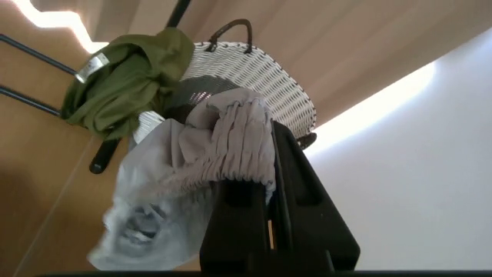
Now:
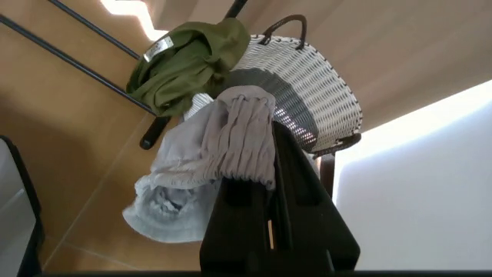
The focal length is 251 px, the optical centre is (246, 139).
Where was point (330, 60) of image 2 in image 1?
[279, 61]
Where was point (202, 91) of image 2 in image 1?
[148, 109]
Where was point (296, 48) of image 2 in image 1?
[244, 52]
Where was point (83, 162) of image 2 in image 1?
[22, 199]
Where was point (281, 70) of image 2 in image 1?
[233, 75]
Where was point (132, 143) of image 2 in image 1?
[81, 169]
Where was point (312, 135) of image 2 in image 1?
hidden
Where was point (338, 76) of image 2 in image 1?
[289, 76]
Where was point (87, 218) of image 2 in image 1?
[34, 262]
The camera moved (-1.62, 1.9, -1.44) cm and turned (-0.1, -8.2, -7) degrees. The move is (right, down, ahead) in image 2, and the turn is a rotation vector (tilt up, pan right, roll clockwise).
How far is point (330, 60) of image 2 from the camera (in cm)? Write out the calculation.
In image 1: (279, 61)
Lens distortion: small
Without the rotation = (279, 61) rotated by (0.1, 8.2, 7) degrees = (326, 65)
Parallax in y = 65 − 60 = 5 px, too small to triangulate
Depth by eye ≈ 93.7 cm
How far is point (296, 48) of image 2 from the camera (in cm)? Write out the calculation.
In image 1: (244, 52)
Lens distortion: small
Without the rotation = (244, 52) rotated by (0.1, 8.2, 7) degrees = (291, 53)
Parallax in x = 291 − 296 = -5 px, too small to triangulate
Depth by eye ≈ 69.8 cm
